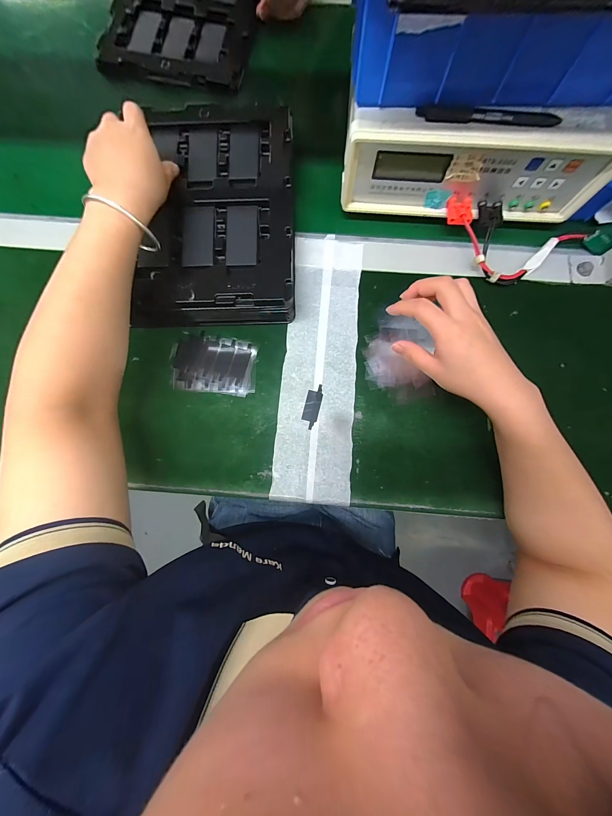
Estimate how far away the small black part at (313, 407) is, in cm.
33.5
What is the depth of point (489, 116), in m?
0.269
